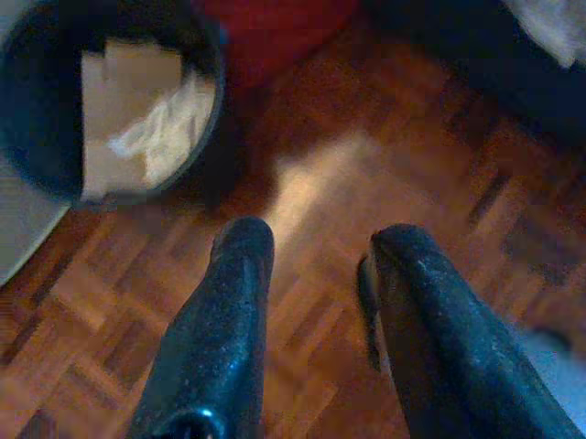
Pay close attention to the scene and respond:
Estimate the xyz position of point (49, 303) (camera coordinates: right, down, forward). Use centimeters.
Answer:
(-45.2, 15.6, 68.1)

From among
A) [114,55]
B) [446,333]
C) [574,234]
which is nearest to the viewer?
[446,333]

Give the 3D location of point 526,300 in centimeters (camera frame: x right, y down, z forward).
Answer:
(40.8, 14.1, 62.8)

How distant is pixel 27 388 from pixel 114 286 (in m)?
0.242

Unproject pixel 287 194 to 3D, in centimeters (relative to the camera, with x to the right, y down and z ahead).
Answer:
(-0.8, -4.6, 67.0)

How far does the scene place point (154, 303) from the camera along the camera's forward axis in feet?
2.182

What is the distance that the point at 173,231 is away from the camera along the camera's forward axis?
0.677m

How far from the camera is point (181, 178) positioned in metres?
0.423

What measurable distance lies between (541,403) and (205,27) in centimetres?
47.7

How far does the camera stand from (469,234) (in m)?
0.642

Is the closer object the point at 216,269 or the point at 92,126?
the point at 216,269

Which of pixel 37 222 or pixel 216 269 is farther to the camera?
pixel 37 222

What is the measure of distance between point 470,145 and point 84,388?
82.3 cm

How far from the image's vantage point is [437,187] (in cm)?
65.2

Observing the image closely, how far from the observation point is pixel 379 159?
66.3 centimetres

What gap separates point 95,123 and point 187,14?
20.5 cm

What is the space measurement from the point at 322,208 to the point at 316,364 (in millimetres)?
274

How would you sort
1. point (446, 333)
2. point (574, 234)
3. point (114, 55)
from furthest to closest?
point (574, 234) → point (114, 55) → point (446, 333)

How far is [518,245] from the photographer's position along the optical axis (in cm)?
63.6

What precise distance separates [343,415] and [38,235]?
2.078 feet

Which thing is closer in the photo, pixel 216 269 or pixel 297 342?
pixel 216 269

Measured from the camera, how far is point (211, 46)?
42.3cm

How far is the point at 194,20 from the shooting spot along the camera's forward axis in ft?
1.500
